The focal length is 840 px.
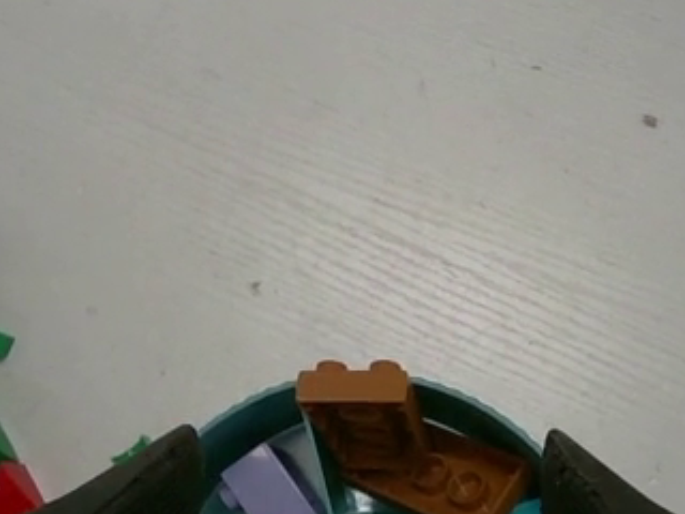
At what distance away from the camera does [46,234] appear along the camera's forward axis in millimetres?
376

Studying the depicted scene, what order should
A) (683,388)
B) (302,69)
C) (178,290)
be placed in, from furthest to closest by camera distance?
(302,69)
(178,290)
(683,388)

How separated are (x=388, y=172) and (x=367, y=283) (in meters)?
0.051

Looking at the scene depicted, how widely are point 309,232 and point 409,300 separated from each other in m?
0.053

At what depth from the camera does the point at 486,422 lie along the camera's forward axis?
0.255m

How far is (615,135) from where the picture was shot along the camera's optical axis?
0.371 meters

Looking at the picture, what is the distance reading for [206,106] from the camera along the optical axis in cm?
38.9

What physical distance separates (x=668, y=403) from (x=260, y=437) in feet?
0.561

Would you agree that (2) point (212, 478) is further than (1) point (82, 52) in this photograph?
No

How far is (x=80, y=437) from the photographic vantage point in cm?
34.8

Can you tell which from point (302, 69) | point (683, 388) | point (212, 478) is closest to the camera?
point (212, 478)

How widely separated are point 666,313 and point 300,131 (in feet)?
0.582

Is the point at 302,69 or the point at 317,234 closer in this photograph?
the point at 317,234

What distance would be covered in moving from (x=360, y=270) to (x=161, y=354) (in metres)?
0.091

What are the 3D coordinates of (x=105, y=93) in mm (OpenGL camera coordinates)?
(-105, 72, -395)

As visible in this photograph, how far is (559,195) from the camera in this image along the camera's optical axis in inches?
14.36

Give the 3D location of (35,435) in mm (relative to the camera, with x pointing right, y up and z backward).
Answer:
(-127, -74, -350)

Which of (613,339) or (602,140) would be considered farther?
(602,140)

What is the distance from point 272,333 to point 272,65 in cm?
12.4

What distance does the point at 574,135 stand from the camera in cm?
37.3

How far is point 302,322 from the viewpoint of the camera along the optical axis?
1.168ft

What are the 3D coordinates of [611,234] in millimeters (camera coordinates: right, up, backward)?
(116, 10, -358)

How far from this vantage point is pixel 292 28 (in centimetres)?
39.8
